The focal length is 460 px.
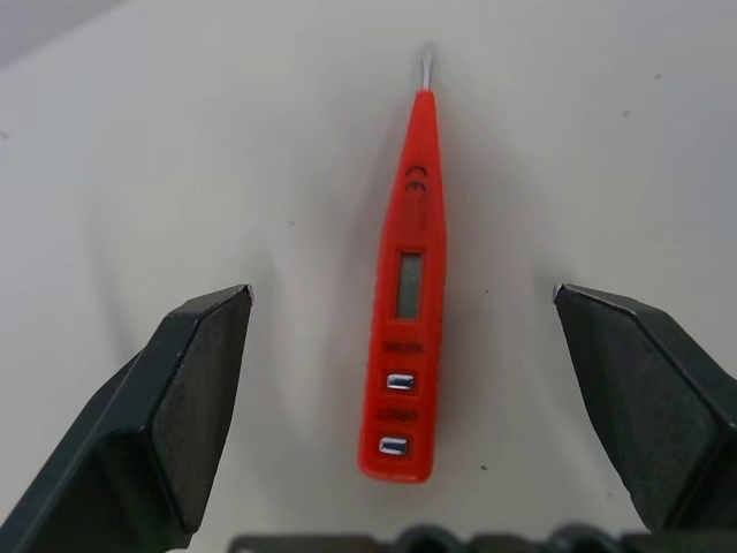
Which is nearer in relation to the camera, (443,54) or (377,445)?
(377,445)

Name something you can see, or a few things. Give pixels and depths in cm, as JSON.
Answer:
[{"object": "orange tester screwdriver", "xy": [405, 300], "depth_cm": 10.7}]

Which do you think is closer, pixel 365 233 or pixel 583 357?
pixel 583 357

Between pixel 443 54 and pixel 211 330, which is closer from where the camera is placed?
pixel 211 330

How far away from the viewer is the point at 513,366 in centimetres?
11.0

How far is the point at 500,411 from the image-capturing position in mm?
108

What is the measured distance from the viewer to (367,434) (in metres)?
0.101

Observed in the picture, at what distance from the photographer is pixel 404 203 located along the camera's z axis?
114 mm

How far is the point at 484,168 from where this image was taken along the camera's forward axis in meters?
0.122

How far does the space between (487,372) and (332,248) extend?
52mm

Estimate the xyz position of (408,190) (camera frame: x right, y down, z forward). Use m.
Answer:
(0.010, -0.022, 0.115)

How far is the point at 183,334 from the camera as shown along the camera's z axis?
0.233 ft

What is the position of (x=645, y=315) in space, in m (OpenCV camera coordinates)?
(0.047, 0.006, 0.076)

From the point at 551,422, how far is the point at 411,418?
0.110 ft

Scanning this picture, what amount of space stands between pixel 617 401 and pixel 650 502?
16mm

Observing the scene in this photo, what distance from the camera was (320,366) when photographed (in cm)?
11.8

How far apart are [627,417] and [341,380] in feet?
0.211

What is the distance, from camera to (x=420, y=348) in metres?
0.103
